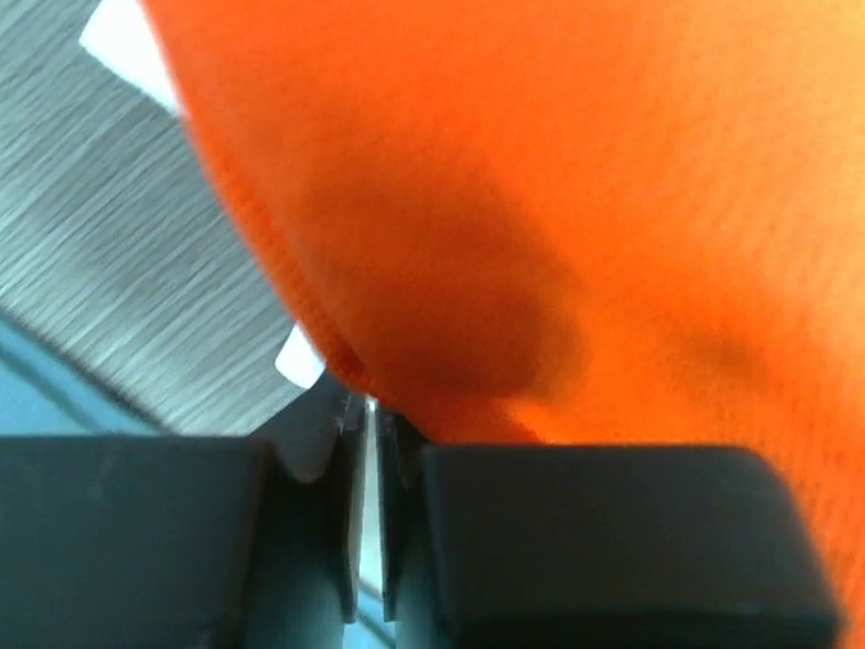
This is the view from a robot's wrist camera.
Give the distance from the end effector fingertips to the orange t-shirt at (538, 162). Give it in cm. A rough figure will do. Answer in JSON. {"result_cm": 6}
